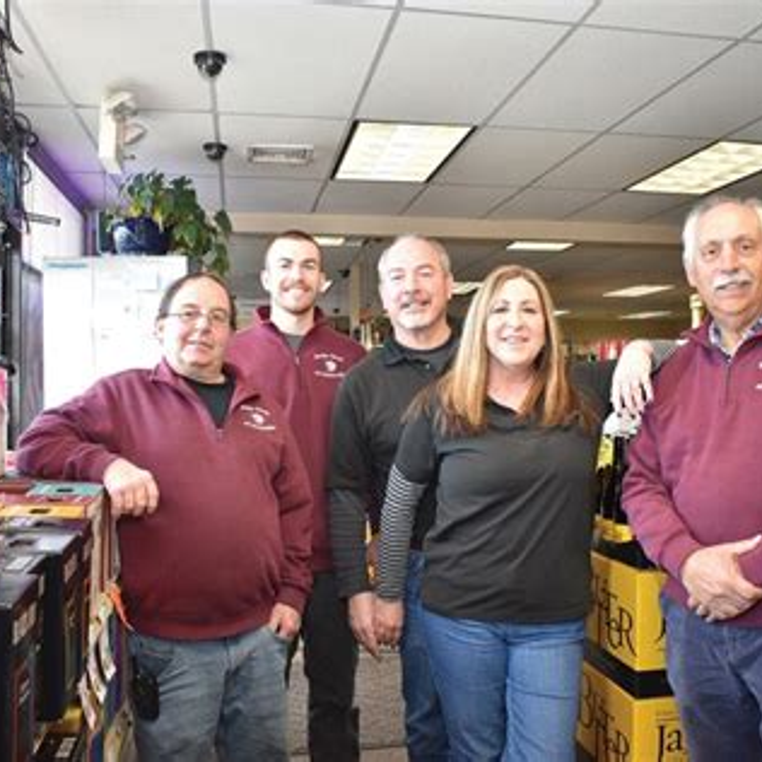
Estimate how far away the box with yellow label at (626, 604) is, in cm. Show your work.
Endpoints: (630, 565), (630, 669)
Actual span ≈ 26.1 cm
Span in the image = 669 − 565 = 104 px
Focal length ≈ 810 px
Depth = focal length × actual span / span in the image = 810 × 26.1 / 104 = 203.3 cm
